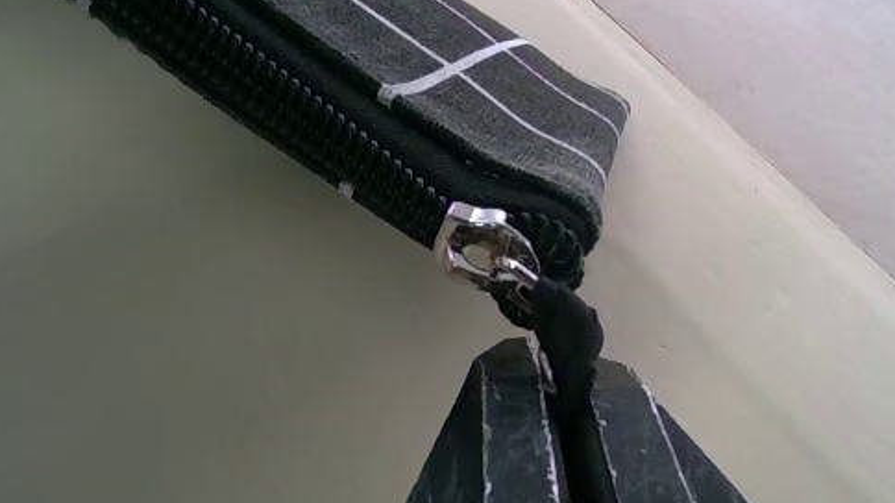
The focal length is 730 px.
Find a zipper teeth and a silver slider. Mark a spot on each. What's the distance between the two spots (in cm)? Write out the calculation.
Zipper teeth: at (219, 63), depth ≈ 8.7 cm
Silver slider: at (479, 245), depth ≈ 8.9 cm
Difference in the image plane ≈ 3.8 cm
Depth difference = 8.9 - 8.7 = 0.2 cm
Distance = √(difference in the image plane² + depth difference²) = √(3.8² + 0.2²) = 3.8 cm
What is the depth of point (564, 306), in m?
0.09
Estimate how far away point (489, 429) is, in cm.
7.0
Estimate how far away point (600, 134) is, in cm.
13.8
